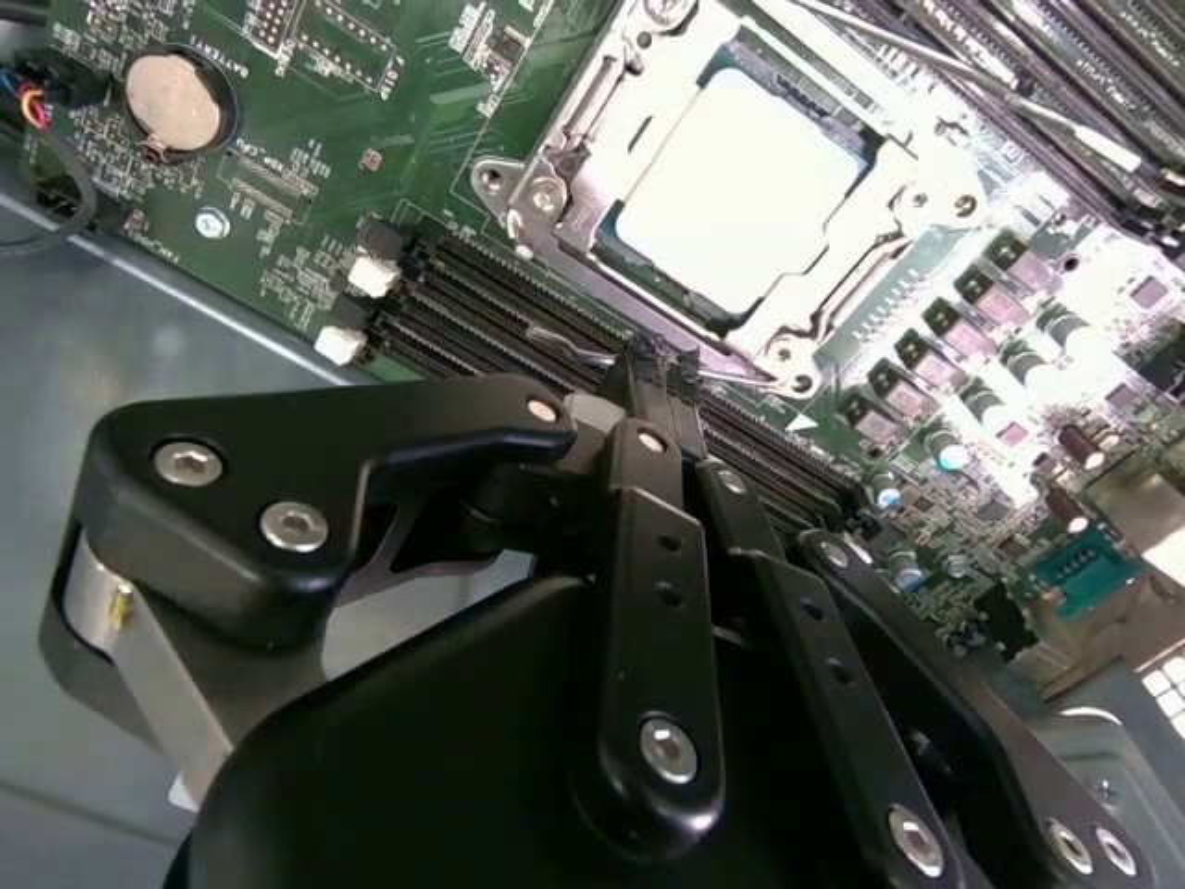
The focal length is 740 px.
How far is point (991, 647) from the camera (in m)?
0.229
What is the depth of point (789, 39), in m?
0.149
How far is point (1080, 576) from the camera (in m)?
0.216
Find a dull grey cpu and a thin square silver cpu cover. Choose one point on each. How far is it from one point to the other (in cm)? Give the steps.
Dull grey cpu: at (739, 176), depth ~ 15.9 cm
Thin square silver cpu cover: at (591, 130), depth ~ 15.7 cm
Gap in the image plane ~ 3.3 cm
Depth gap = 15.9 - 15.7 = 0.2 cm
Straight-line distance = sqrt(gap in the image plane**2 + depth gap**2) = sqrt(3.3**2 + 0.2**2) = 3.3 cm
